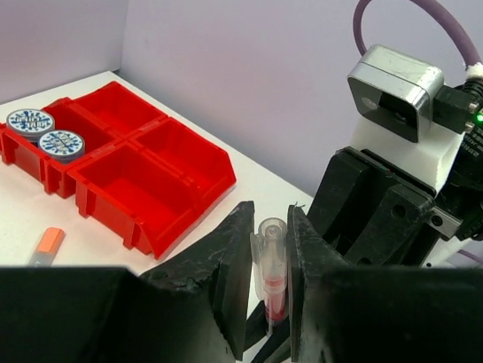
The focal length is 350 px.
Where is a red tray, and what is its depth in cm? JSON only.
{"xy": [148, 176], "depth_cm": 60.4}
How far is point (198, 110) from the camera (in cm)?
86.1
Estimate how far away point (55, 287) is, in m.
0.03
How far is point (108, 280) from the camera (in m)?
0.03
